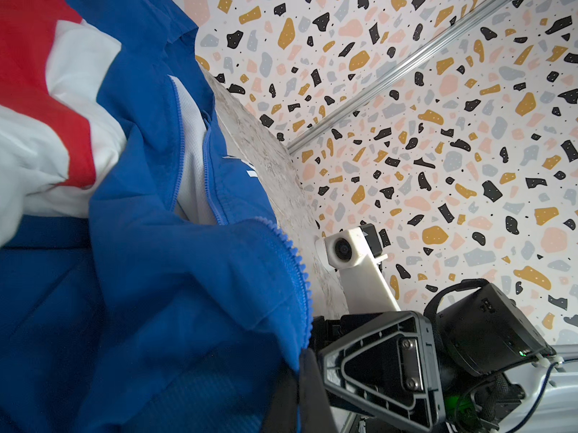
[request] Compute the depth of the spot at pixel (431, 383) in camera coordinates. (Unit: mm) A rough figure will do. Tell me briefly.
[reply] About 149 mm from the camera.
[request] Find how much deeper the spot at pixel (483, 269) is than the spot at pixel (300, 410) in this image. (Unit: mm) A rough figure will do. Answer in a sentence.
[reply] I'd say 579 mm.
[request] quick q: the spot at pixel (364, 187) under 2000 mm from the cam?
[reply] Yep.
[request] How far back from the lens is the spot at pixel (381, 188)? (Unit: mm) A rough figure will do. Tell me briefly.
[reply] Looks like 792 mm.
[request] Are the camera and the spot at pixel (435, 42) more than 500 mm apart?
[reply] Yep.
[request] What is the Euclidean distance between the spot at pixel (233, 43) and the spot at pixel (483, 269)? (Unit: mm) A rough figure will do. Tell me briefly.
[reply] Approximately 834 mm.
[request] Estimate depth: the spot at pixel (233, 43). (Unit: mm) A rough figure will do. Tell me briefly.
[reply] About 576 mm from the camera.
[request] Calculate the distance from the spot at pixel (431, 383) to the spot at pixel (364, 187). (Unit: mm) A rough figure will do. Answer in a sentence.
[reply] That's roughly 712 mm.
